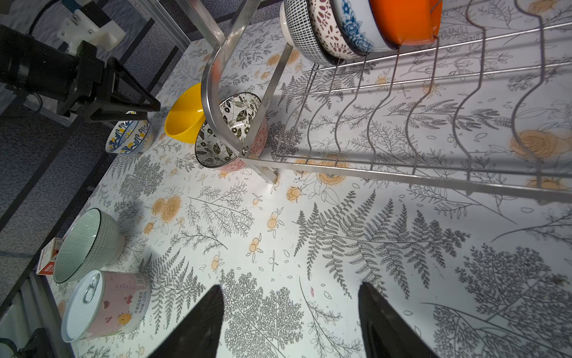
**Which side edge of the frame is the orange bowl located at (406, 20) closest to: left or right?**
right

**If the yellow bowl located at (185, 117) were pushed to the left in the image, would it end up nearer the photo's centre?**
no

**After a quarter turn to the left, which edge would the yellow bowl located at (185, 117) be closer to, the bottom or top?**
bottom

